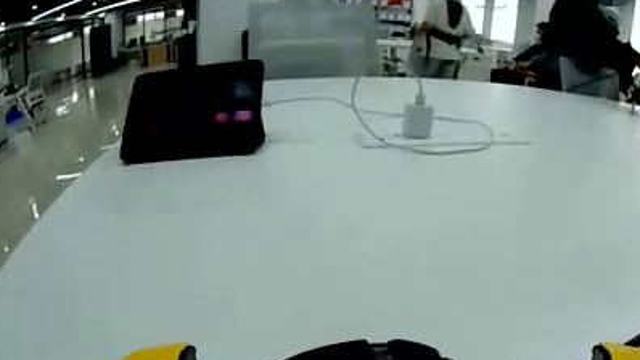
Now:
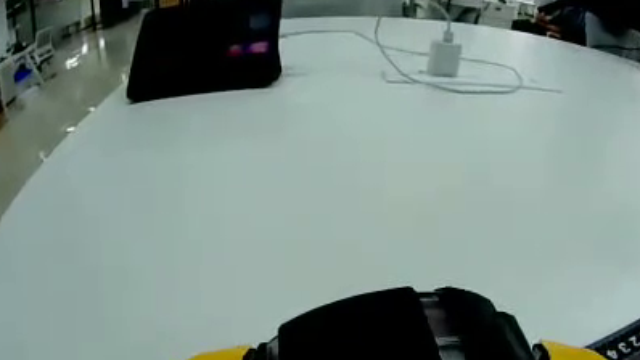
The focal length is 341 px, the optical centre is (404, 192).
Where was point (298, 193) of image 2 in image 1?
[281, 258]
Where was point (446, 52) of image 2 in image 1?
[418, 115]
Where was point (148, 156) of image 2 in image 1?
[143, 219]
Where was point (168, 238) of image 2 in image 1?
[165, 297]
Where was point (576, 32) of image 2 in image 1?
[551, 77]
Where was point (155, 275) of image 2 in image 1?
[155, 330]
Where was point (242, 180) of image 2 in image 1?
[230, 246]
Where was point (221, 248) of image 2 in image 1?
[213, 307]
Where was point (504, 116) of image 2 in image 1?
[474, 174]
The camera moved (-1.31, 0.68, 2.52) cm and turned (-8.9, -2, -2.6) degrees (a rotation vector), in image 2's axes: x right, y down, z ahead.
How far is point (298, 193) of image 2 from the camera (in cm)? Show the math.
In image 1: (281, 258)
Lens distortion: too large to triangulate
Depth ≈ 24.5 cm
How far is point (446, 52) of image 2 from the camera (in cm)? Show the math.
In image 1: (418, 115)
Lens distortion: too large to triangulate
Depth ≈ 45.8 cm
